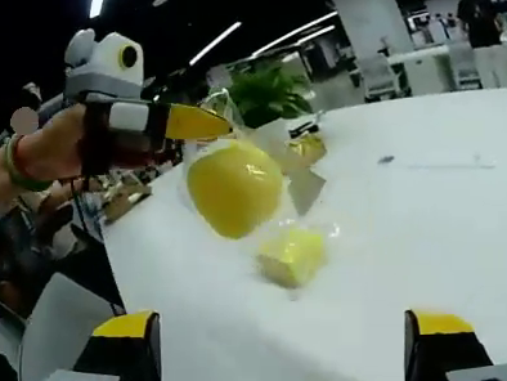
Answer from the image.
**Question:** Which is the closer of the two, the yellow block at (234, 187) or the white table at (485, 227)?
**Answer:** the yellow block

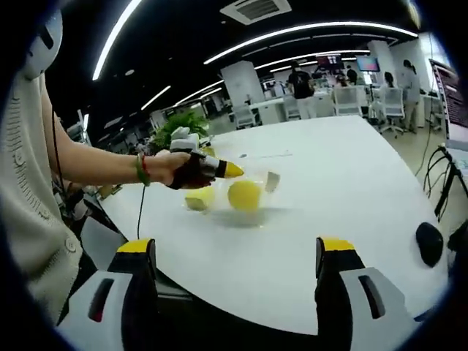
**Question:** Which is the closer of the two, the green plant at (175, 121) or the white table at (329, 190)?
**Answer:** the white table

